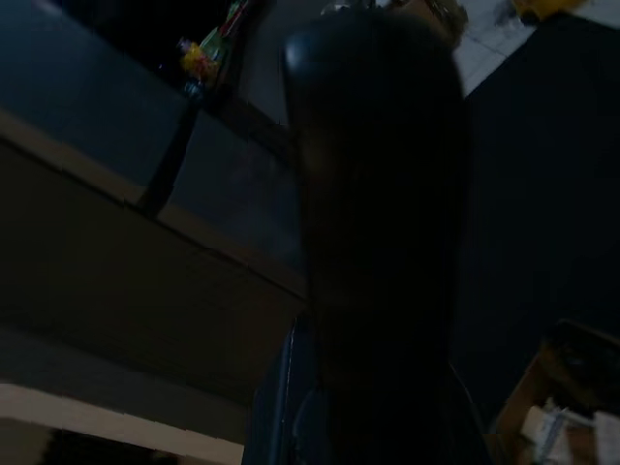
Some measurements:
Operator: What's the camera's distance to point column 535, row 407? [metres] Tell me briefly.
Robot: The estimated depth of point column 535, row 407 from the camera is 0.727 metres.
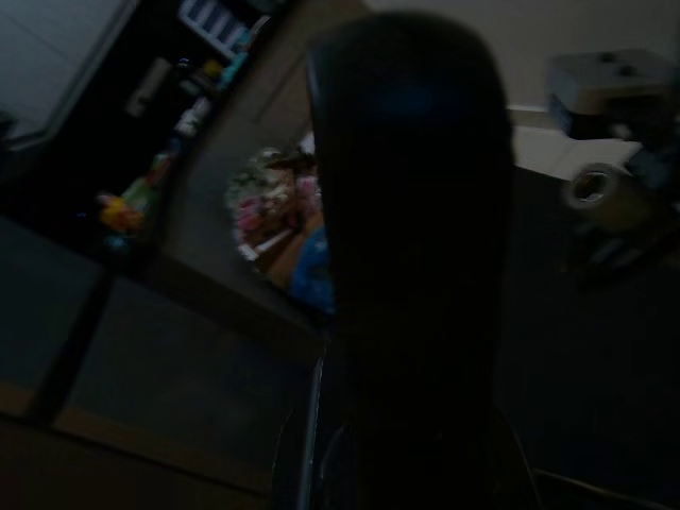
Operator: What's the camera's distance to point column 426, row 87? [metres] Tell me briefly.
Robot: The estimated depth of point column 426, row 87 from the camera is 0.043 metres.
